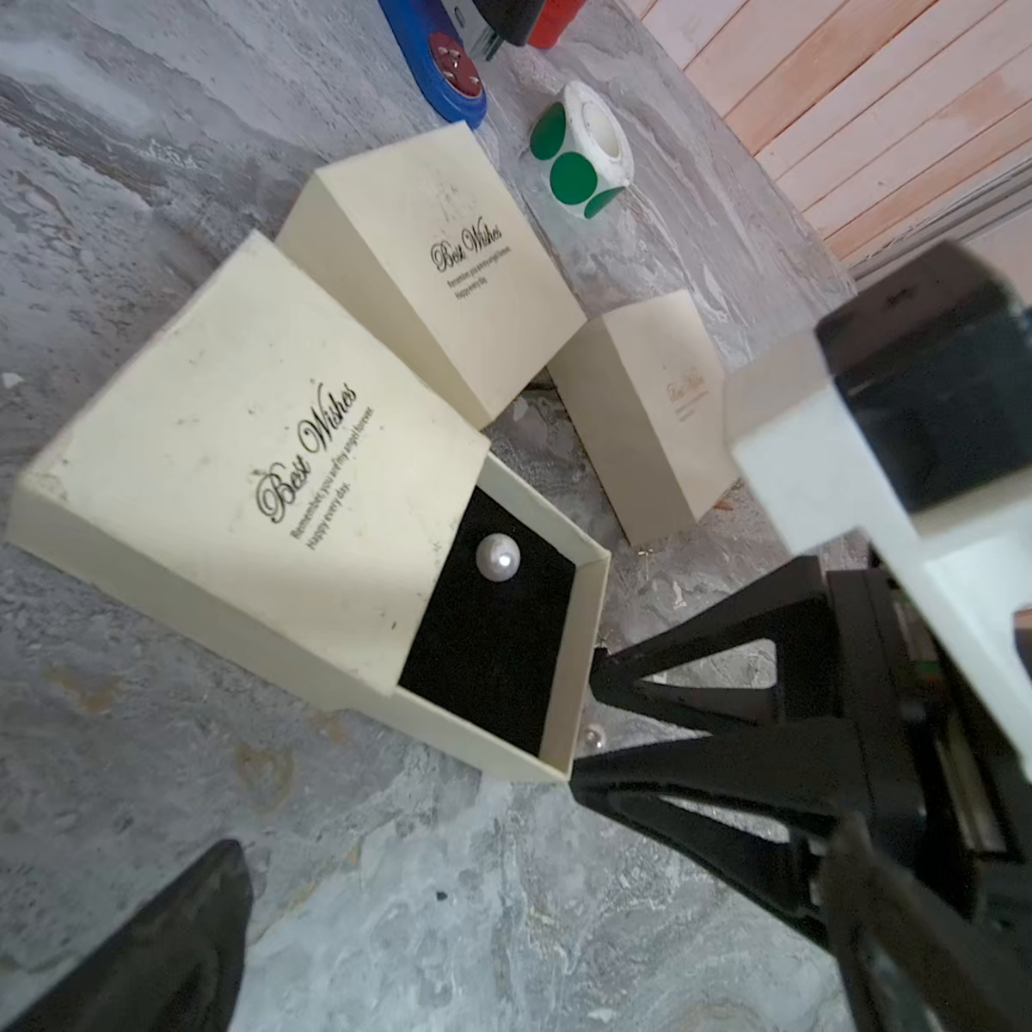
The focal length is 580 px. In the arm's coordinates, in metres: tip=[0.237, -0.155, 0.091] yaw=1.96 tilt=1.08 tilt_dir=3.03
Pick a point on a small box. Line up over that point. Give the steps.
Small box: pixel (409, 230)
Where the gripper would land: (332, 837)
Error right in the picture ~ -0.017 m, after correcting for the viewing angle (in raw pixels, the point is right of the landing spot)
Error up in the picture ~ 0.154 m
Picture right, in the arm's axes = (cos(yaw), sin(yaw)) = (cos(1.96), sin(1.96)) = (-0.379, 0.925)
Picture up, in the arm's axes = (-sin(yaw), cos(yaw)) = (-0.925, -0.379)
Move = error right * picture right + error up * picture up = -0.017 * (-0.379, 0.925) + 0.154 * (-0.925, -0.379) = (-0.136, -0.074) m
Target = tip + move = (0.237, -0.155) + (-0.136, -0.074) = (0.101, -0.229) m
Distance to move = sqrt((-0.136)**2 + (-0.074)**2) = 0.155 m
Lined up before the move (within 0.02 m)? 0.155 >= 0.02, so no
